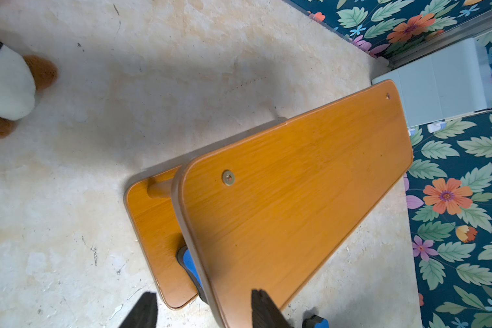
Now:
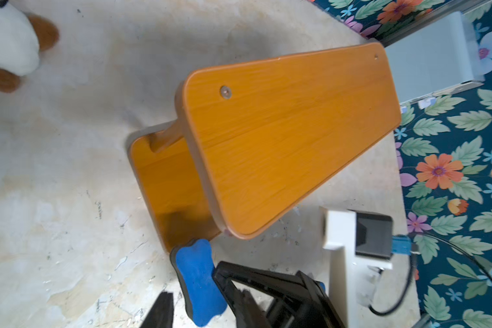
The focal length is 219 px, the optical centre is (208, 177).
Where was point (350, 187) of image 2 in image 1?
hidden
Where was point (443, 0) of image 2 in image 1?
[455, 22]
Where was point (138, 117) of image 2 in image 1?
[138, 155]
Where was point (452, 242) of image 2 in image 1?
[459, 270]
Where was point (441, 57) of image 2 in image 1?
[453, 83]
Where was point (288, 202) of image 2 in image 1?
[296, 281]
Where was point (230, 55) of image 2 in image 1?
[236, 83]
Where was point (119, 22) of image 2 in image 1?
[121, 55]
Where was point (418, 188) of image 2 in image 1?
[424, 211]
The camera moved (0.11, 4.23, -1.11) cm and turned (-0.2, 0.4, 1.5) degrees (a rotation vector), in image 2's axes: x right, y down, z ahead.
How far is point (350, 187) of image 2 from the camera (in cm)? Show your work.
Same point in image 1: hidden, so can't triangulate
Estimated depth ≈ 47.6 cm
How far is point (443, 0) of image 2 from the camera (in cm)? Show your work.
Same point in image 1: (455, 22)
Lens distortion: small, but non-square pixels can throw off triangulation
Estimated depth ≈ 54.6 cm
